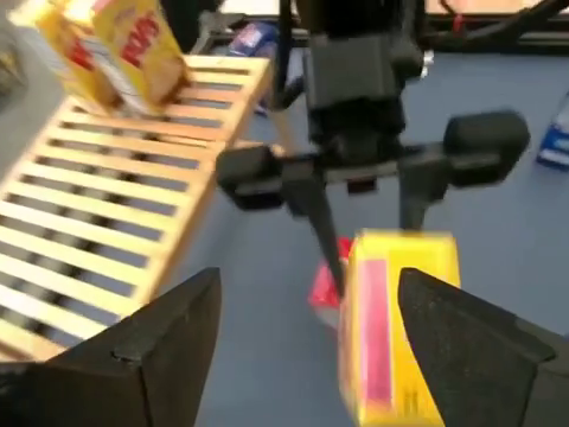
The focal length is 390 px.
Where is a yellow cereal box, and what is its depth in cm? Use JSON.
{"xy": [123, 30], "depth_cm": 36.0}
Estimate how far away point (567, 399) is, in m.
0.052
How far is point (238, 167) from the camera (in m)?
0.241
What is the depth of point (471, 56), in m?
0.596
